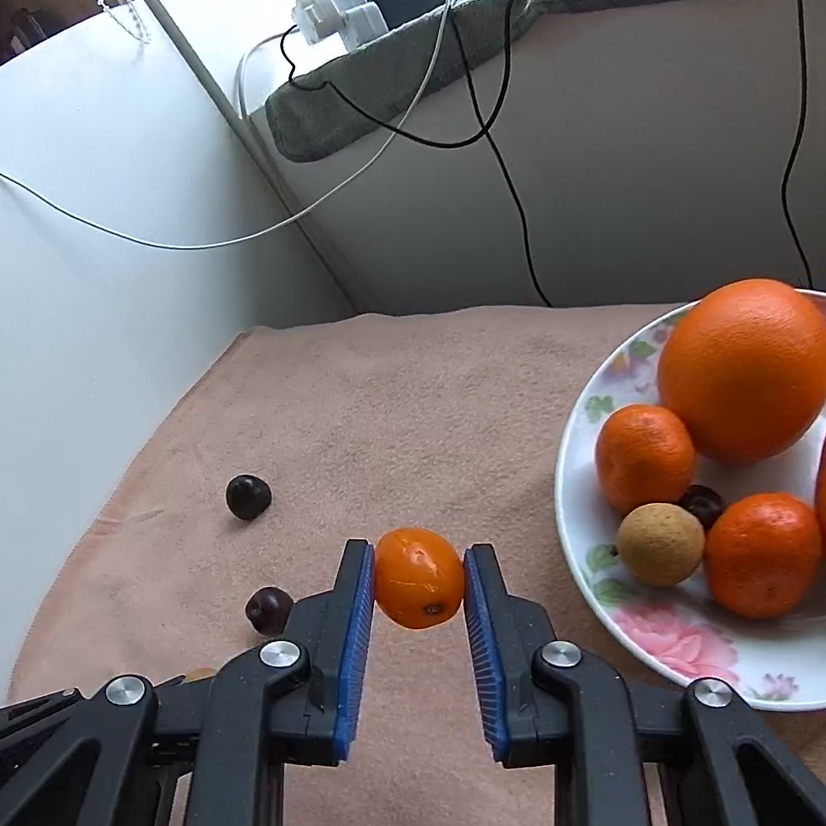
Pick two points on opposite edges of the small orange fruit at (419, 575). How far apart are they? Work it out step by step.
Physical size ~ 2.5 cm
Opposite edges: (419, 528), (419, 629)
Size in the image = 629 - 528 = 101 px
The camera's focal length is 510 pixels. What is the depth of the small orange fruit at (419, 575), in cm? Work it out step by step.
Depth = focal length * physical size / size in the image = 510 * 2.5 / 101 = 12.6 cm
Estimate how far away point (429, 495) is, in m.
0.25
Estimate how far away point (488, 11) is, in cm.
27.1
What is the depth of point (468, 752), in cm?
15.4
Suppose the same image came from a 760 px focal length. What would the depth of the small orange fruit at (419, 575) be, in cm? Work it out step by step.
Depth = focal length * physical size / size in the image = 760 * 2.5 / 101 = 18.8 cm
